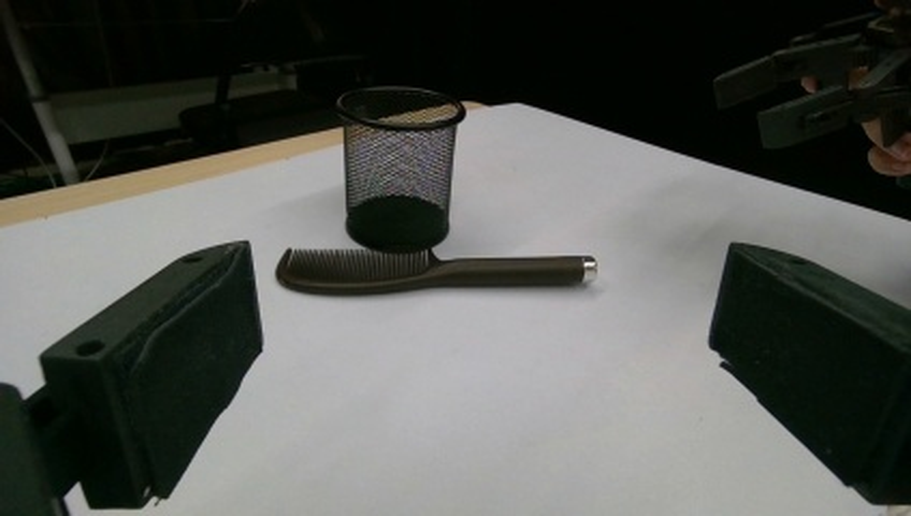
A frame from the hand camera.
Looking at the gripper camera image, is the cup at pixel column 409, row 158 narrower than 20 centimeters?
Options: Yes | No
Yes
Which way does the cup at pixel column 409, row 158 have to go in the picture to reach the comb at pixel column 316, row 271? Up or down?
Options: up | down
down
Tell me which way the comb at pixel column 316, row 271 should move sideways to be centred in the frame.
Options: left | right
right
